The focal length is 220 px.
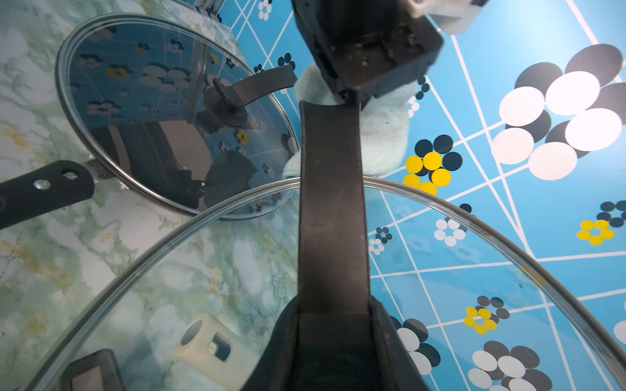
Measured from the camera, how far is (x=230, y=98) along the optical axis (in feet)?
0.964

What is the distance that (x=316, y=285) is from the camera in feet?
0.283

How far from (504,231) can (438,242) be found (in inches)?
4.36

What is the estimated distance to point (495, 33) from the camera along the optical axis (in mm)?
350

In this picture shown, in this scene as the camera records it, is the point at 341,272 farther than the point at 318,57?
No

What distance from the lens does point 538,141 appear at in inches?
13.63

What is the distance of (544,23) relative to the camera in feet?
1.061

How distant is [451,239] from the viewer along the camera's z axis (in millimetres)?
436

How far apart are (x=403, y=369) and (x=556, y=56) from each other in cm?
47.4

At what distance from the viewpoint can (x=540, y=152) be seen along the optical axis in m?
0.348

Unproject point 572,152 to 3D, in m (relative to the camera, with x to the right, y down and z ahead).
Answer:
(0.374, -0.054, 0.330)

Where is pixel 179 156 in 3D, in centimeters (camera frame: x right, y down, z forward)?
(-18.0, -4.0, 26.8)

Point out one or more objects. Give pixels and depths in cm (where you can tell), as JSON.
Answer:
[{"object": "bunched cloth", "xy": [382, 136]}, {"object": "long black handle", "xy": [333, 220], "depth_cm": 9.4}]

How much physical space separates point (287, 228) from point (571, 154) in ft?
1.616

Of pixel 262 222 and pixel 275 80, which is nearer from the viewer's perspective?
pixel 275 80

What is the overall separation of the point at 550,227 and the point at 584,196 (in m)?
0.061

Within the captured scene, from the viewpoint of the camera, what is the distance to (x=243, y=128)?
14.42 inches
